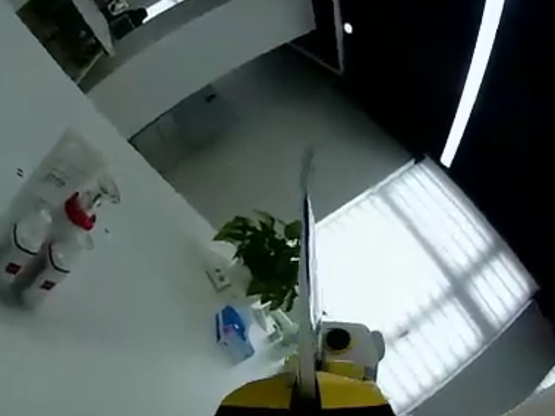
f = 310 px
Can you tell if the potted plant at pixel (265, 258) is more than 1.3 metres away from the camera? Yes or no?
No.

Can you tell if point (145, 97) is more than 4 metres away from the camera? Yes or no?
No.

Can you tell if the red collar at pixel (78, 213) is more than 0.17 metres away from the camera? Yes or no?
Yes.

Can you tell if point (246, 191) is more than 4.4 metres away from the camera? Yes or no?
No.

